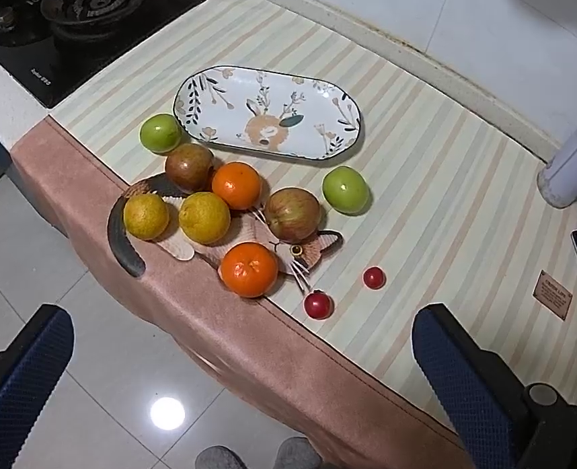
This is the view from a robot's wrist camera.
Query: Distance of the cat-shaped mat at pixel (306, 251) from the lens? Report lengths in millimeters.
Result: The depth is 533 mm.
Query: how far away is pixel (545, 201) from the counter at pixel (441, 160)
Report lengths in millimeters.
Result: About 209 mm apart.
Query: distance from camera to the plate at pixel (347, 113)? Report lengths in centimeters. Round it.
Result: About 61 cm.
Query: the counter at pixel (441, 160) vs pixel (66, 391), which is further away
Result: Pixel (66, 391) is more distant.
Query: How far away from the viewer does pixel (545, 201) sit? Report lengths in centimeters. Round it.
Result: It's about 61 cm away.
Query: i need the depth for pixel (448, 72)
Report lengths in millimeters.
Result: 647 mm from the camera.
